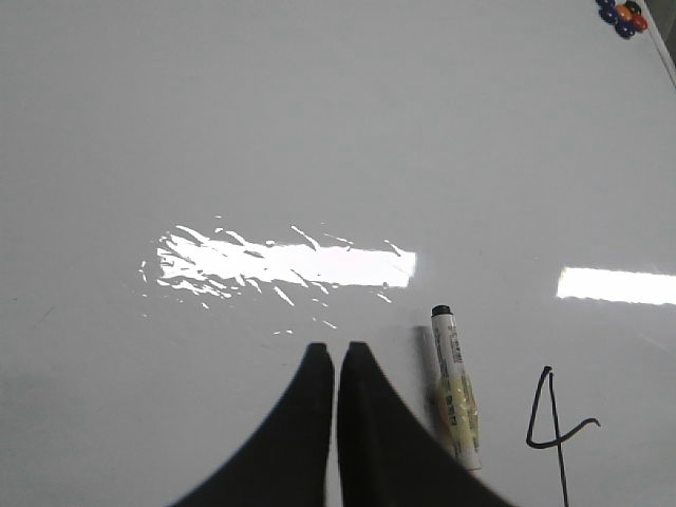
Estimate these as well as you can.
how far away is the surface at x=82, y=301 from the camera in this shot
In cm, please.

30.1

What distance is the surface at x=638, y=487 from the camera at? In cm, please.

40.0

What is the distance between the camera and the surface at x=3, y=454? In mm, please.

259

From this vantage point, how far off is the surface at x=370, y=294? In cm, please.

38.1

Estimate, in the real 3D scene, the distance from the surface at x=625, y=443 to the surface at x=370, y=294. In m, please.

0.239

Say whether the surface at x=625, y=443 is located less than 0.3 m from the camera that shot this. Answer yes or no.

No

